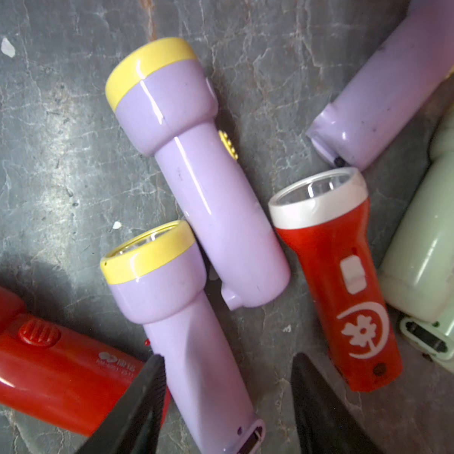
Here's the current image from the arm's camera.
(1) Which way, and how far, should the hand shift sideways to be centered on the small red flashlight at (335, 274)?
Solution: Just about 5.6 cm to the right.
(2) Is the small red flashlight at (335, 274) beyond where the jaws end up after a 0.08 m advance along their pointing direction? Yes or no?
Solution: no
